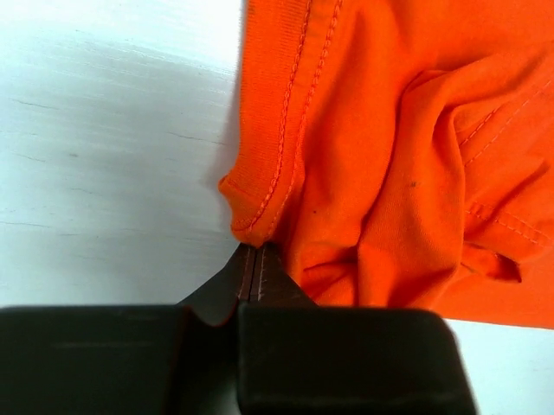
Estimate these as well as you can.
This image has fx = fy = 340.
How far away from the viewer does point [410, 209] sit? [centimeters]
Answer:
12.1 centimeters
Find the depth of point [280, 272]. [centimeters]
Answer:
10.5 centimeters
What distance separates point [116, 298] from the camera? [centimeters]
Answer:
14.9 centimeters
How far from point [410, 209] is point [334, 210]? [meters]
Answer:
0.027 meters
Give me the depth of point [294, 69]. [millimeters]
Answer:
115 millimeters
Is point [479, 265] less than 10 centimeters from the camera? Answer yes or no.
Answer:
No
